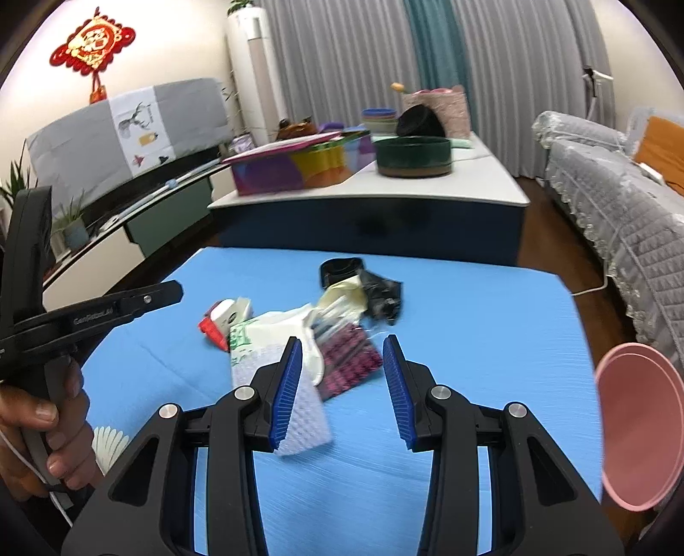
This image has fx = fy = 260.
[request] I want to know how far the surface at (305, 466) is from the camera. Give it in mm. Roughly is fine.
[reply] 172 mm
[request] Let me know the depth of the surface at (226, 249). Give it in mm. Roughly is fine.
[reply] 532 mm
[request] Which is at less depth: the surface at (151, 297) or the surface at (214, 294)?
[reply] the surface at (151, 297)
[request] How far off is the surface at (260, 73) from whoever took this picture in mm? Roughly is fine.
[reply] 1480 mm
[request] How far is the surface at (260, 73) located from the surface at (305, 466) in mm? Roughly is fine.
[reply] 2262 mm
